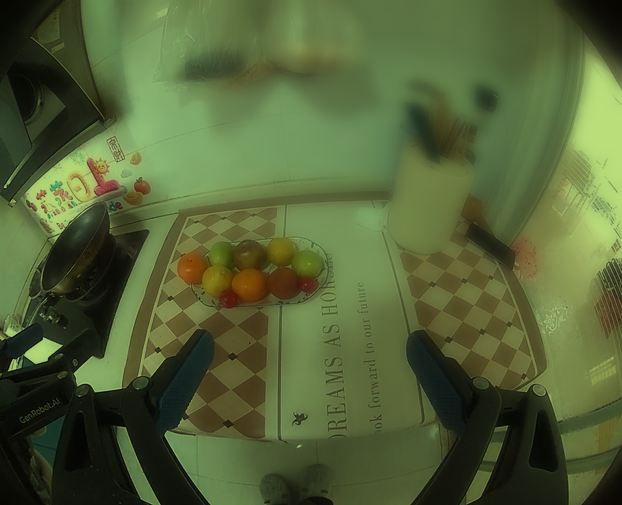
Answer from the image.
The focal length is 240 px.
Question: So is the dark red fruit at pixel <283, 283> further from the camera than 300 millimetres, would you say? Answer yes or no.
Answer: Yes

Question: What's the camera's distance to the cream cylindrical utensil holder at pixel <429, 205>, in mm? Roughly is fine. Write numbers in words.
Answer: Three hundred eighty-eight millimetres

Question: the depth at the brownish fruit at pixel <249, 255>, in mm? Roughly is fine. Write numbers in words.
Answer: Four hundred thirty-four millimetres

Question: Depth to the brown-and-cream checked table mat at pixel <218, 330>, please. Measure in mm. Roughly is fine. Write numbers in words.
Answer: Four hundred six millimetres

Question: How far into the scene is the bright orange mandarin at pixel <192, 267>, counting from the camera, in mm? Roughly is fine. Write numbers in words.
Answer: Four hundred twelve millimetres

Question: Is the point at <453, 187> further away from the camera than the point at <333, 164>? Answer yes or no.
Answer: No

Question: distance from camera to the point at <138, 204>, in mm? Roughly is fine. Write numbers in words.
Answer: Six hundred four millimetres

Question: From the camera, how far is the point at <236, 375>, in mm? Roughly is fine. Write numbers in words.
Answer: Three hundred fifty-five millimetres

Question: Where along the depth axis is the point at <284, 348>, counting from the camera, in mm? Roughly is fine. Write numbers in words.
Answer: Three hundred eighty-two millimetres

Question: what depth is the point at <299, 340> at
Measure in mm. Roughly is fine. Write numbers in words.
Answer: Three hundred ninety millimetres

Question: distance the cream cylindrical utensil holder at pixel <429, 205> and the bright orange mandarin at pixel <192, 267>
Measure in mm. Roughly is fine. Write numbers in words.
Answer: Four hundred fifty-two millimetres

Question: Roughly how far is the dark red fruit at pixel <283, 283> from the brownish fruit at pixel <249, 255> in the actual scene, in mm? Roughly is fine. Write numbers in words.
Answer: Ninety millimetres

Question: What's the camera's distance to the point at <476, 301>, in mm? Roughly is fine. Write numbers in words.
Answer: Four hundred millimetres

